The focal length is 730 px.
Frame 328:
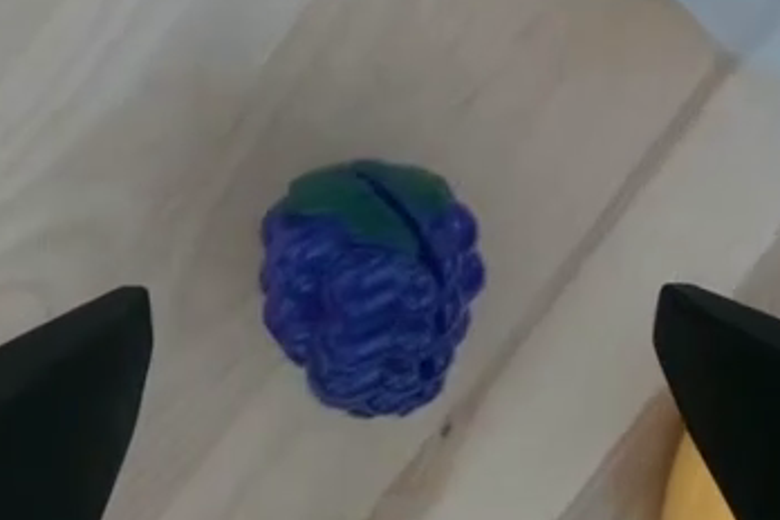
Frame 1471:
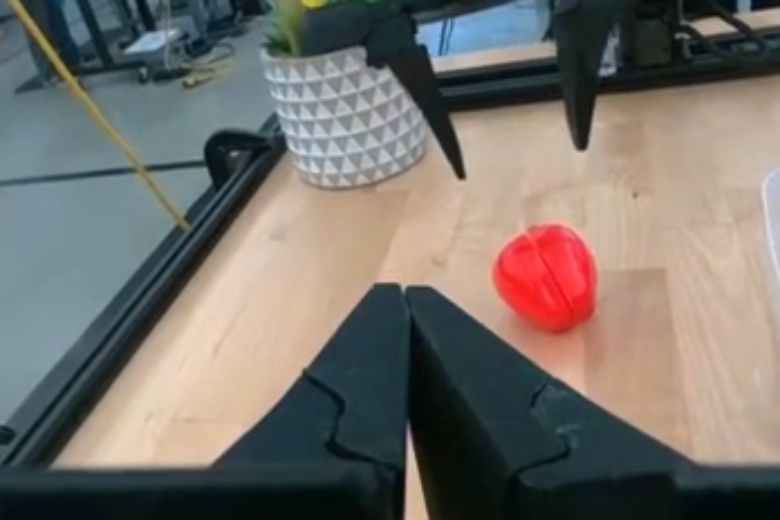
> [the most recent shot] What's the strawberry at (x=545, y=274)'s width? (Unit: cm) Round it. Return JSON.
{"value_cm": 6}
